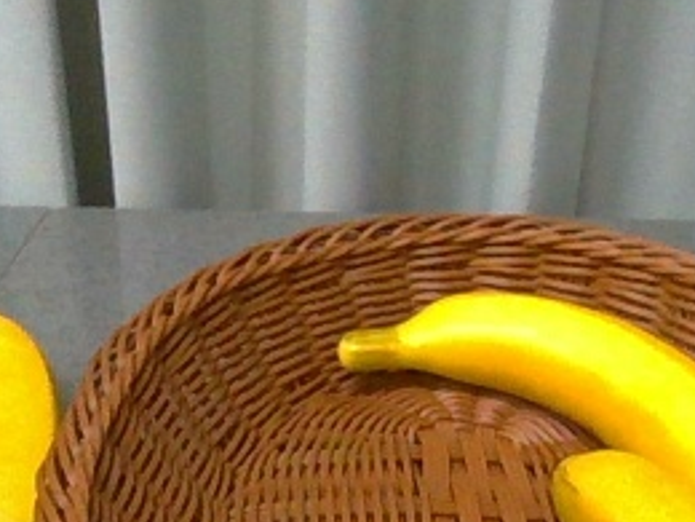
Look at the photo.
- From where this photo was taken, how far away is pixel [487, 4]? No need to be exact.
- 63 cm
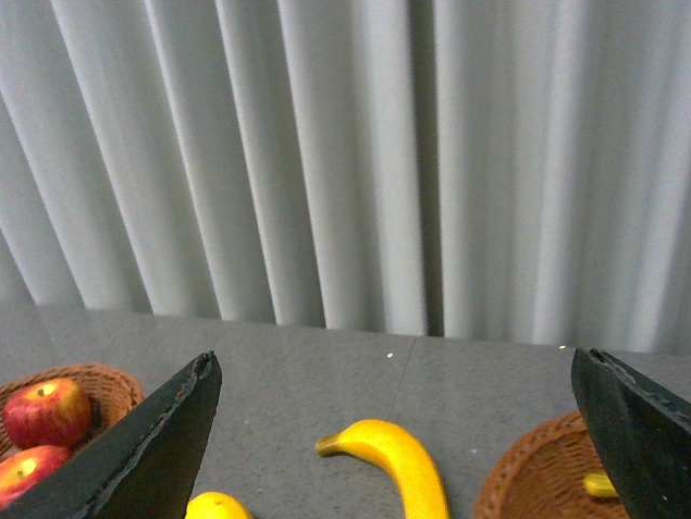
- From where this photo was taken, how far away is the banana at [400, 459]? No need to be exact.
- 37 cm
